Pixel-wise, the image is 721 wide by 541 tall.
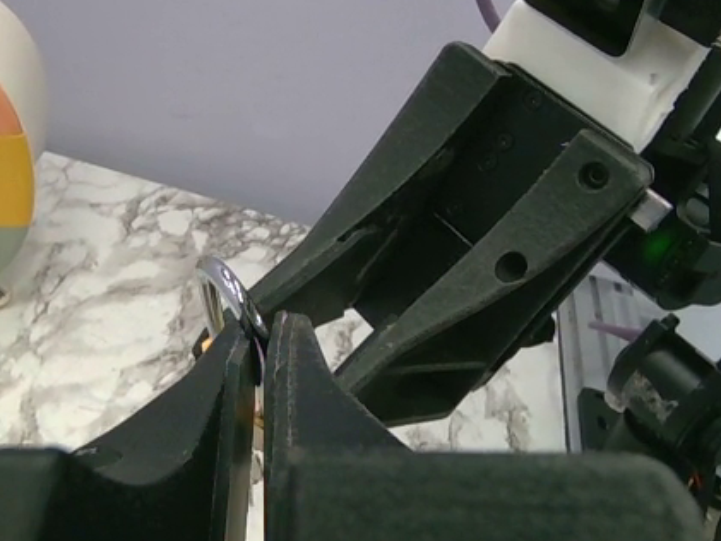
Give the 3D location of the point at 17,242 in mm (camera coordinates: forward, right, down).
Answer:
(525, -281, -23)

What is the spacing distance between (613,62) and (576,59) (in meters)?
0.011

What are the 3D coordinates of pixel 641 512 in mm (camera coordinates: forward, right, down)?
(34, 14, 12)

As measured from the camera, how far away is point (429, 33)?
0.703 m

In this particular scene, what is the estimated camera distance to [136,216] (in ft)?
2.421

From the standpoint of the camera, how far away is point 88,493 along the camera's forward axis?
0.117ft

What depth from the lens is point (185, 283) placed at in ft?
2.158

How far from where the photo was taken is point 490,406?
611 millimetres

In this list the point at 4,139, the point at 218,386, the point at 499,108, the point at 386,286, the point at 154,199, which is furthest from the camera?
the point at 154,199

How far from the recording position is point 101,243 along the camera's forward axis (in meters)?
0.682

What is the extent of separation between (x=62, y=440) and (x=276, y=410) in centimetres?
45.0

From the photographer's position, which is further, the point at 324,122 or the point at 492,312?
the point at 324,122

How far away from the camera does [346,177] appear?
0.808 meters

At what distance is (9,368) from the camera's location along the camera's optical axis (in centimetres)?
51.8

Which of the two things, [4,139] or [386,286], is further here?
[4,139]

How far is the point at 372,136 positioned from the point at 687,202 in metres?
0.507

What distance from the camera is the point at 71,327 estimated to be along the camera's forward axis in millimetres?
572

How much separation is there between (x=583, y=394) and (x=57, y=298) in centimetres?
49.1

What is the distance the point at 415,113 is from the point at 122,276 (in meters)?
0.510

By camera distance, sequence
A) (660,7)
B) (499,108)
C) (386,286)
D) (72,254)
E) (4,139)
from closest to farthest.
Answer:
1. (660,7)
2. (499,108)
3. (386,286)
4. (4,139)
5. (72,254)

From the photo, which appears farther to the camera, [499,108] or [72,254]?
[72,254]

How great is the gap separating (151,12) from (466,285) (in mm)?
689

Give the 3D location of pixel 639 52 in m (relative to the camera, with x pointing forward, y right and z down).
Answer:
(0.198, 0.080, -0.063)
